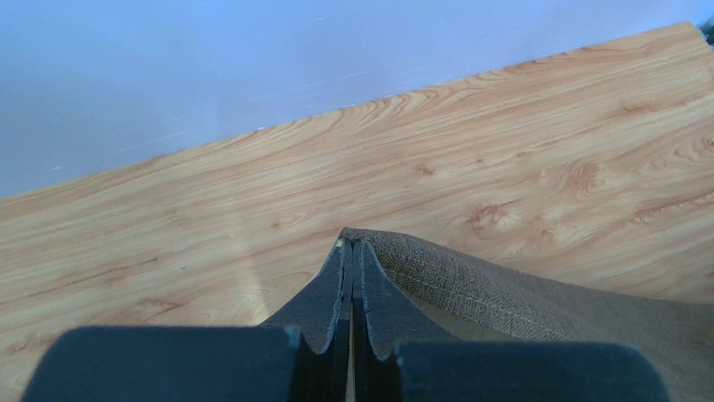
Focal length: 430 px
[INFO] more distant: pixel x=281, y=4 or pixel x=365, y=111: pixel x=365, y=111
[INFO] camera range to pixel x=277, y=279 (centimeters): 35.8
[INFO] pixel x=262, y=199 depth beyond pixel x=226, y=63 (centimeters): 7.0
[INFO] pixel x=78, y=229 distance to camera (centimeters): 35.7
